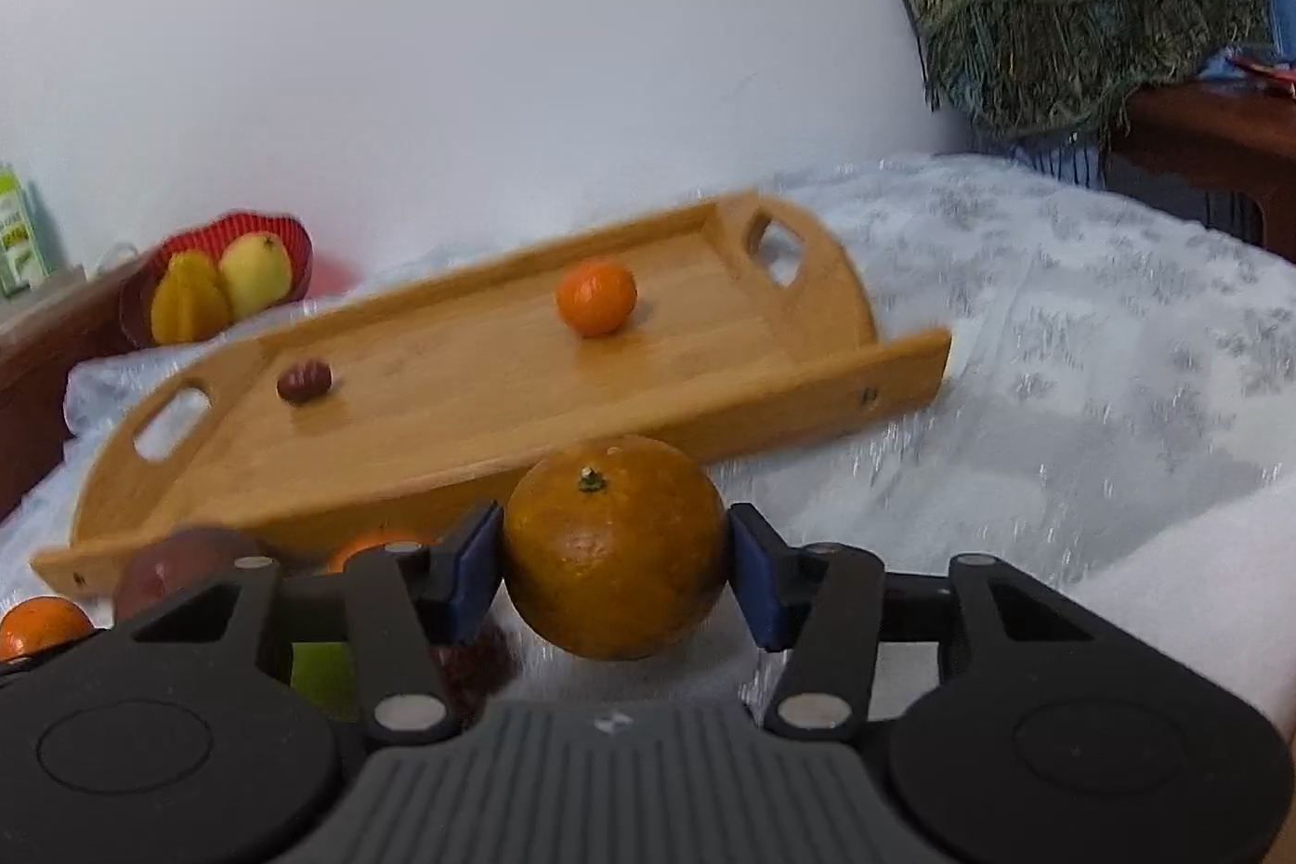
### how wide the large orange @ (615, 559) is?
40 mm

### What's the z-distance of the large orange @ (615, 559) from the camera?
110 mm

